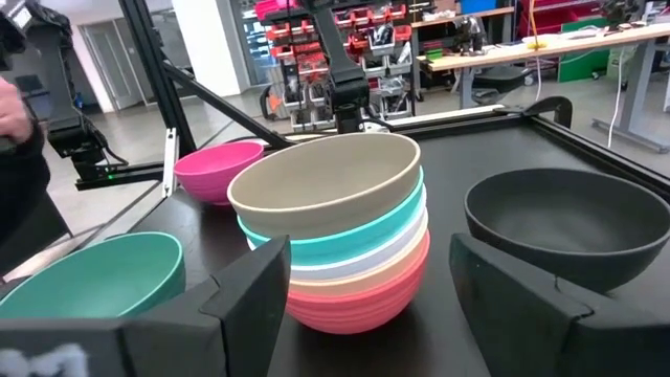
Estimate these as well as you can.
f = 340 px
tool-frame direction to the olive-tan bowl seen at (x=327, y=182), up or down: Down.
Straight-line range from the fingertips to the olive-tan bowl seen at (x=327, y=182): 9.1 inches.
